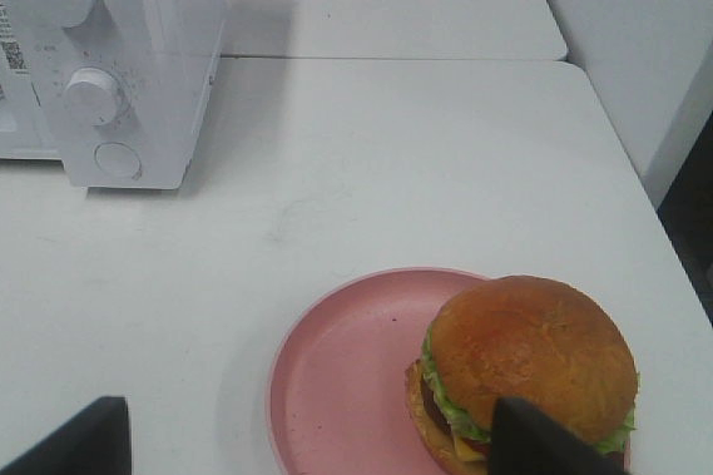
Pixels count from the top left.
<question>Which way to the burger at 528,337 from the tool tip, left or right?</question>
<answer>right</answer>
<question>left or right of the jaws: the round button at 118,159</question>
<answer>left</answer>
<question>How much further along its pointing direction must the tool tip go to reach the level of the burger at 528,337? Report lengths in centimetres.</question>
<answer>roughly 17.7 centimetres</answer>
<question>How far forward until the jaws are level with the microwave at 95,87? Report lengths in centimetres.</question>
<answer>roughly 35.8 centimetres</answer>
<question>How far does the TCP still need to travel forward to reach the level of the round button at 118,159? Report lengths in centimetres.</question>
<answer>roughly 40.5 centimetres</answer>
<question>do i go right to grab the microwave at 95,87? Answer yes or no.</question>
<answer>no</answer>
